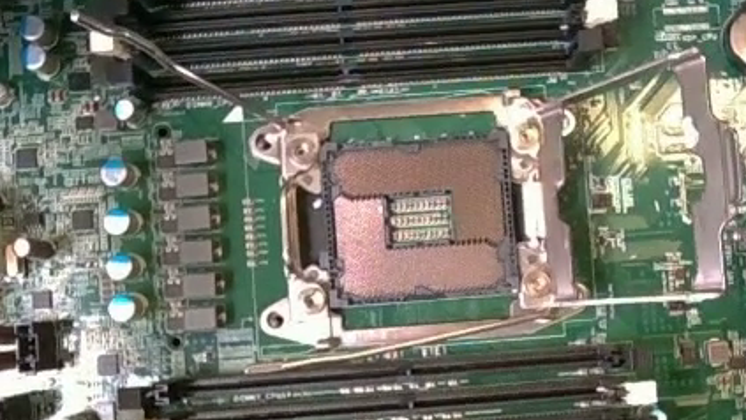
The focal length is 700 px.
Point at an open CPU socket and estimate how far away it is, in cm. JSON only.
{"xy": [420, 214], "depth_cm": 22.0}
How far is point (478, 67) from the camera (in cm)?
22.0
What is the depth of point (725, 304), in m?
0.222
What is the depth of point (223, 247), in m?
0.219
